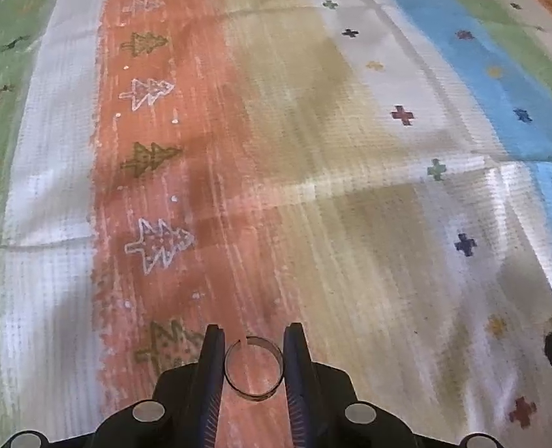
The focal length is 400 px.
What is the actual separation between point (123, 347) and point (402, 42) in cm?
35.1

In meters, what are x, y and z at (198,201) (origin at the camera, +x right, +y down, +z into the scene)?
(-0.048, -0.014, 0.246)

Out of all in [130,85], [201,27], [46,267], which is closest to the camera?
[46,267]

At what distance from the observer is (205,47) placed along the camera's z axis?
12.64 inches

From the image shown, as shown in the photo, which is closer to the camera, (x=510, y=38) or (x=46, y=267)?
(x=46, y=267)

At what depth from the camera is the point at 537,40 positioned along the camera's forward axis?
1.356ft

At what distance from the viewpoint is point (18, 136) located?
0.852ft

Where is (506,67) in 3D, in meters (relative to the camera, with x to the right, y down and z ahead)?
(0.249, -0.169, 0.356)

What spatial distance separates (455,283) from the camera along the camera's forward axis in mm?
230

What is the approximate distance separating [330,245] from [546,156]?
228 millimetres

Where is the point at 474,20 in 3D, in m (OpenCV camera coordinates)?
(0.245, -0.250, 0.403)

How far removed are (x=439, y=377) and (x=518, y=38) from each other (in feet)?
1.428

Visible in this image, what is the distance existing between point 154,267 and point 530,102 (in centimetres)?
37.4

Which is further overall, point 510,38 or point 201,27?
point 510,38

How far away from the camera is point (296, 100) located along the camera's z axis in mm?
293

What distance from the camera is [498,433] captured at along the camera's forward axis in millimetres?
185

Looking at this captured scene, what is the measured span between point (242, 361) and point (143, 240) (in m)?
0.092

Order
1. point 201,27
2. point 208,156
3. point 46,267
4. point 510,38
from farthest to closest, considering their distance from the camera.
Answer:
point 510,38
point 201,27
point 208,156
point 46,267

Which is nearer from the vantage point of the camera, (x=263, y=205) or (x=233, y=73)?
(x=263, y=205)

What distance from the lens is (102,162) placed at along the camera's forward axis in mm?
255

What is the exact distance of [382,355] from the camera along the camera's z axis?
0.207 meters

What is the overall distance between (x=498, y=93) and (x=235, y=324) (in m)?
0.319

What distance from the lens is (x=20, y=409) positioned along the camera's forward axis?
0.168m
